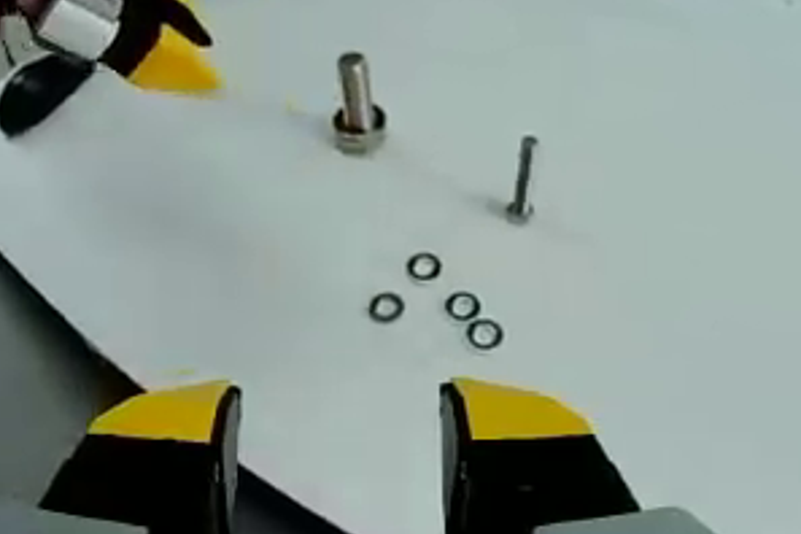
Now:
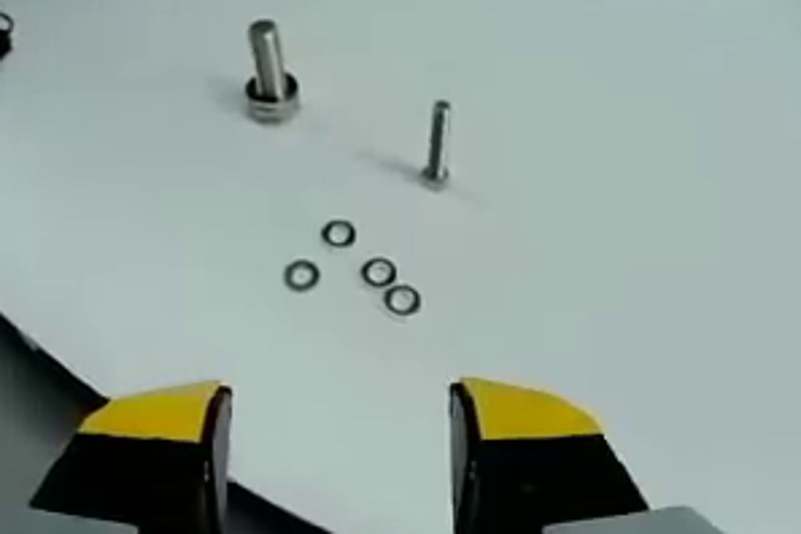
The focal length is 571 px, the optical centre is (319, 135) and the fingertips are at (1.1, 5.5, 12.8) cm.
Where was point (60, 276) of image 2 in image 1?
[140, 298]
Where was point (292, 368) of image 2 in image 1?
[373, 400]
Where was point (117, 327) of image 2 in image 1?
[195, 351]
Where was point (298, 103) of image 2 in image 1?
[384, 135]
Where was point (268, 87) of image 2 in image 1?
[355, 118]
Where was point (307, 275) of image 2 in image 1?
[391, 307]
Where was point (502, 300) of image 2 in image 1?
[582, 336]
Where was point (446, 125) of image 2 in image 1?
[533, 160]
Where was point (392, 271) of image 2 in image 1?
[475, 304]
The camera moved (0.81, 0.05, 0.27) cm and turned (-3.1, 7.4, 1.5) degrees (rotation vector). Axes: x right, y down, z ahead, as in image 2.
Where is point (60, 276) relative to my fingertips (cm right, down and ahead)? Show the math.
In image 1: (140, 298)
Lens distortion: too large to triangulate
Depth by eye ~ 30.3 cm
Right of the camera ~ -15.2 cm
Down from the camera ~ 8.3 cm
From the fingertips = (right, down, depth) - fingertips = (-15.2, 8.3, 30.3) - (1.1, 5.5, 12.8) = (-16.3, 2.8, 17.5) cm
Between the fingers? no
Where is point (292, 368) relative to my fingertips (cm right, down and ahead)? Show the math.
In image 1: (373, 400)
Lens distortion: too large to triangulate
Depth by eye ~ 26.0 cm
Right of the camera ~ -1.3 cm
Down from the camera ~ 11.3 cm
From the fingertips = (right, down, depth) - fingertips = (-1.3, 11.3, 26.0) - (1.1, 5.5, 12.8) = (-2.4, 5.8, 13.2) cm
Between the fingers? no
